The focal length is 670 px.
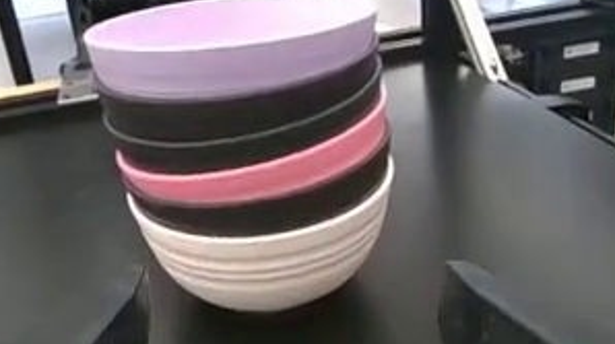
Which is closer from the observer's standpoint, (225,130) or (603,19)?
(225,130)

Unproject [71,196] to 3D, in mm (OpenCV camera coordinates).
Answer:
(-198, 21, 541)

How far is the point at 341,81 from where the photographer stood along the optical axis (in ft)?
1.010

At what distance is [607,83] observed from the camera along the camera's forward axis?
34.31 inches

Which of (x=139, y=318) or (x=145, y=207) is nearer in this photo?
(x=139, y=318)

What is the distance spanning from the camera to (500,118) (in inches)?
24.09

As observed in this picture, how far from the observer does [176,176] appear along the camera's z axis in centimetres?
31.0

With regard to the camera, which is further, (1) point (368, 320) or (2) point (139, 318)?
(1) point (368, 320)

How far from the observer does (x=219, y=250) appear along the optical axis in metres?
0.321

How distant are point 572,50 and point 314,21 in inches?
22.20

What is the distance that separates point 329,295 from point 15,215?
0.281m

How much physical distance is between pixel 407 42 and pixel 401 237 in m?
0.413

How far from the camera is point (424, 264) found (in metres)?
0.420

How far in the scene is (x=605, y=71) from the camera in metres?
0.865

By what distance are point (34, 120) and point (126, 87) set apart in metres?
0.472

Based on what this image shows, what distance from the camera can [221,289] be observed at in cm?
33.9

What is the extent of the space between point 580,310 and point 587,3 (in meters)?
0.610

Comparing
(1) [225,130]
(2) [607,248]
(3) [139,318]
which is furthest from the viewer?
(2) [607,248]

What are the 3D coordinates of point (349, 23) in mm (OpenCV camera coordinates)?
(18, -67, 306)

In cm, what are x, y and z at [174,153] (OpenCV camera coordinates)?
(-6.2, -0.8, 30.3)

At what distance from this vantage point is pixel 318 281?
344 mm

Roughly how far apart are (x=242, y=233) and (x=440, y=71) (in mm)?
483

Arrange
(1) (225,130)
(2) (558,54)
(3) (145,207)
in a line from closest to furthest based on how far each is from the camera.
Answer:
(1) (225,130) → (3) (145,207) → (2) (558,54)
